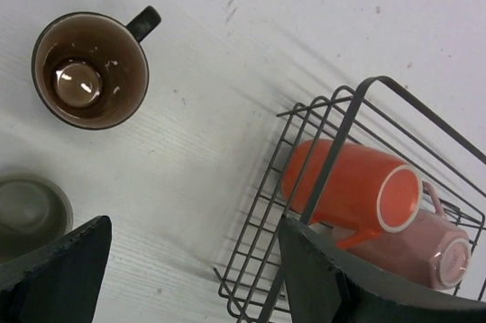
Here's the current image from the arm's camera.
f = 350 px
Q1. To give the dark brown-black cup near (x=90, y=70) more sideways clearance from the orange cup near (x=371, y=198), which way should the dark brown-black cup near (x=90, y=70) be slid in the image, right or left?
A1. left

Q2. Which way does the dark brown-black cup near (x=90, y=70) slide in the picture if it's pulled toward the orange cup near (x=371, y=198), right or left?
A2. right

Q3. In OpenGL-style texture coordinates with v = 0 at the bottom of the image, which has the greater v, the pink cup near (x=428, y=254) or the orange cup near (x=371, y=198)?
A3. the orange cup

